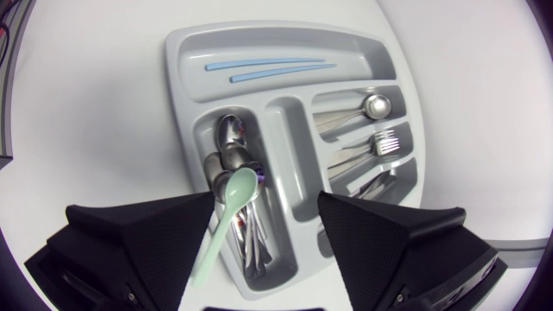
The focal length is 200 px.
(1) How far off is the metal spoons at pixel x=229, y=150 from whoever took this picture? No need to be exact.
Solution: around 19 centimeters
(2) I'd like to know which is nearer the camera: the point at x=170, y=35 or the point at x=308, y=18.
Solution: the point at x=170, y=35
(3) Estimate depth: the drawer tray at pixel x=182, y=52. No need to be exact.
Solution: around 17 centimeters
